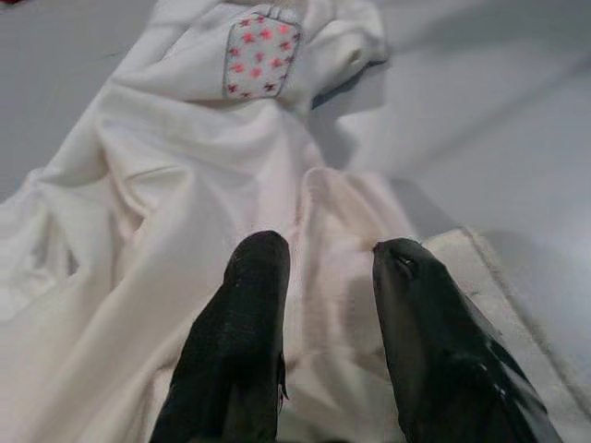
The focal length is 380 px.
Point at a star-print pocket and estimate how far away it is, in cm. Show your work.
Location: (259, 57)
Edges: (225, 51), (295, 56)
Span in pixels = √((295 − 225)² + (56 − 51)²) = 70 px
Real span ≈ 3.5 cm
Depth = focal length × real span ÷ span in pixels = 380 × 3.5 ÷ 70 = 19.0 cm
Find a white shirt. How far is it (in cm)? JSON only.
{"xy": [167, 212], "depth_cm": 14.6}
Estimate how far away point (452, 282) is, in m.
0.074
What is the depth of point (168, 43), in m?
0.205
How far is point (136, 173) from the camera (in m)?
0.158
